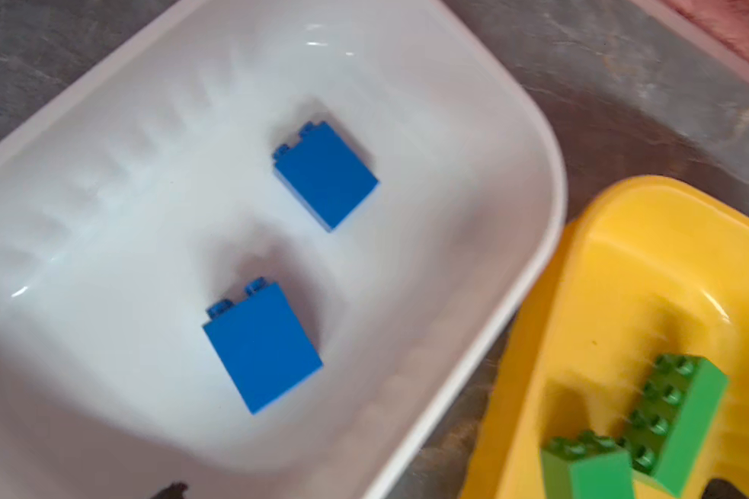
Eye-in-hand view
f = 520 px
Is the 3 inches opening of the gripper too small for the blue brick at column 324, row 173? Return a boolean.
False
To drag the blue brick at column 324, row 173 across to the green plastic brick at column 584, row 465, does it go up or down in the image?
Down
To reach the blue brick at column 324, row 173, does the green plastic brick at column 584, row 465 need to go left or right, judging by the image?
Left
